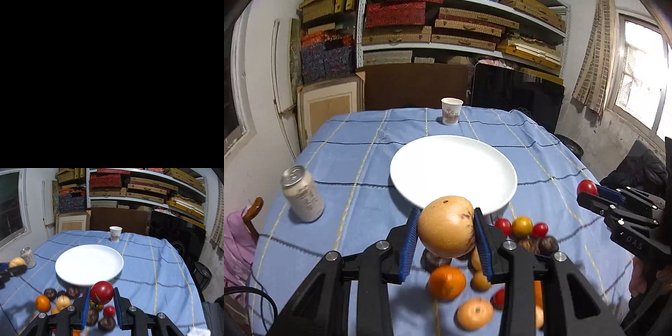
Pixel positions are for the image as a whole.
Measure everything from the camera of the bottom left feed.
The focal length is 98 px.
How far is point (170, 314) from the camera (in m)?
0.20
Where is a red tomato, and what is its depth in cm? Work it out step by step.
Pixel: (102, 292)
Edge pixels: (91, 299), (112, 286)
Size in pixels = sqrt((112 - 91)**2 + (299 - 286)**2) = 25 px
Real size ~ 3.0 cm
Distance from the camera = focal length * real size / size in pixels = 98 * 3.0 / 25 = 11.8 cm
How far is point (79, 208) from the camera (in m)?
1.39
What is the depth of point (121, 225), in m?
1.27
